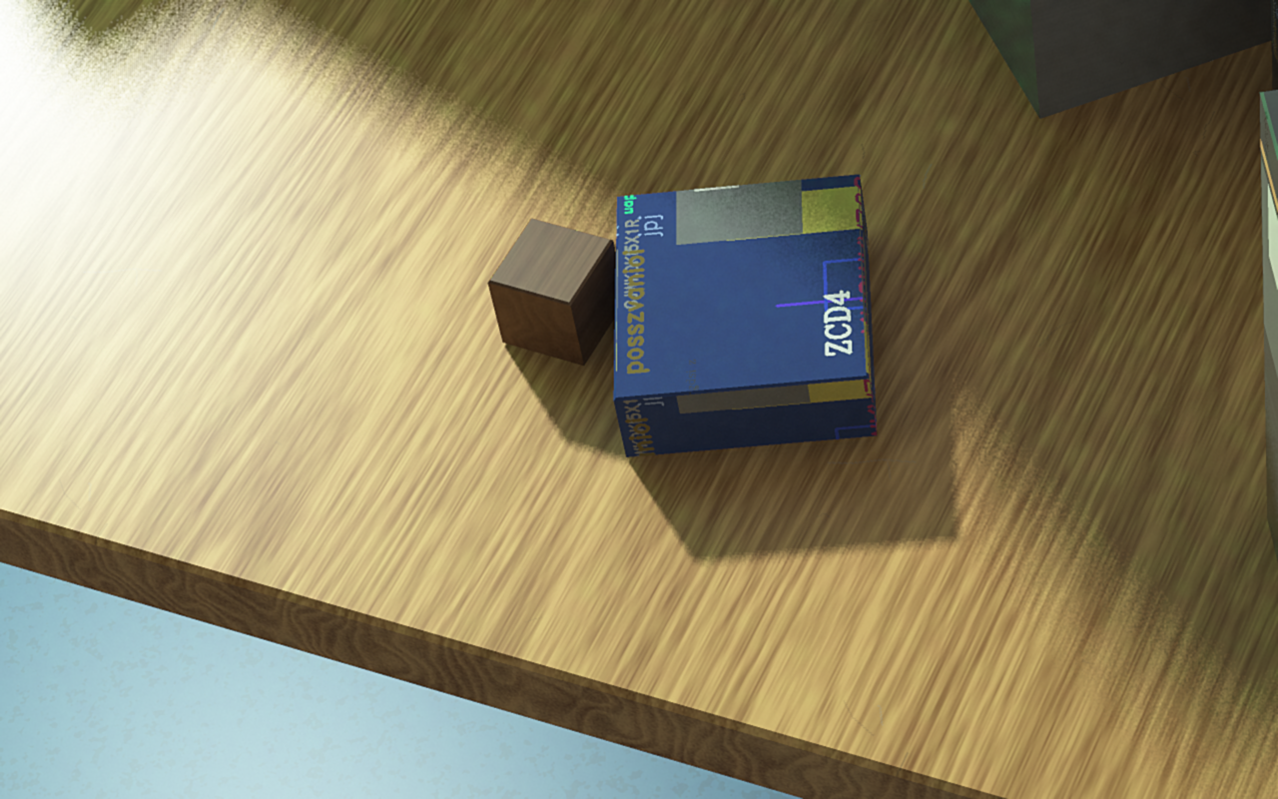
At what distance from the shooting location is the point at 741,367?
3.606 feet

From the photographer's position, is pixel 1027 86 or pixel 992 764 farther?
pixel 1027 86

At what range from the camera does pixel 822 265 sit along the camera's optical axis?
1122mm

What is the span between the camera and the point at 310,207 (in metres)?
1.211

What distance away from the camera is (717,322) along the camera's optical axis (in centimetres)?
111.3

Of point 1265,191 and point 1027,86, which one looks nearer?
point 1265,191

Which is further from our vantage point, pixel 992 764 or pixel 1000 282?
pixel 1000 282

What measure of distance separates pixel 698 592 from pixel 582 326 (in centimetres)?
10.5

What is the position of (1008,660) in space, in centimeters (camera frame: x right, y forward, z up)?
(10.7, 104.8, -7.6)

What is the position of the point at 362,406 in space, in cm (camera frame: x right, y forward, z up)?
(-8.8, 114.9, -0.2)

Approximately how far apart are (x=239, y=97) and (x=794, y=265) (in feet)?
0.770

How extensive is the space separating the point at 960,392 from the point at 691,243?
97 mm

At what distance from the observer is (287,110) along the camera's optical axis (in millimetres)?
1244

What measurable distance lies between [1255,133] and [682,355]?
0.211 metres

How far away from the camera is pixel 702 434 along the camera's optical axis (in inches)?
43.70

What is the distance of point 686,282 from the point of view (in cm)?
112.6

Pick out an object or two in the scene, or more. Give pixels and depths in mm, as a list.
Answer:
- box [743, 317]: 1113 mm

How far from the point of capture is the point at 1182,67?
3.920 ft
